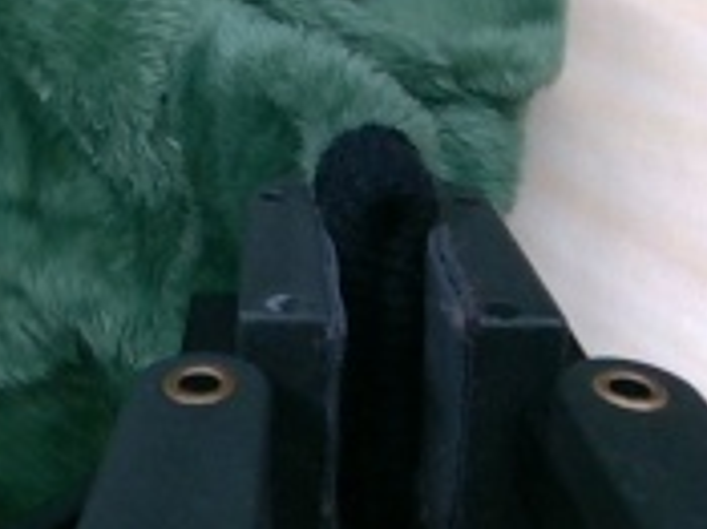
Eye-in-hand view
If you measured from the camera, would point <410, 179> or point <224, 522> be closer?
[1] point <224, 522> [2] point <410, 179>
[1]
Depth of point <252, 345> from the viewer?
[1] 11.8cm [2] 7.1cm [3] 19.6cm
[2]
I want the one farther from the camera, point <317, 296> or point <563, 232>.
[1] point <317, 296> [2] point <563, 232>
[2]
distance from camera to point <256, 90>?
[1] 10.6cm [2] 6.5cm
[1]
What's the distance to point <599, 417> from the camera position?
[1] 19.0cm [2] 6.6cm [3] 32.3cm [4] 11.2cm
[2]
what's the real distance point <256, 90> to point <563, 232>
[1] 5.9cm [2] 13.0cm
[2]
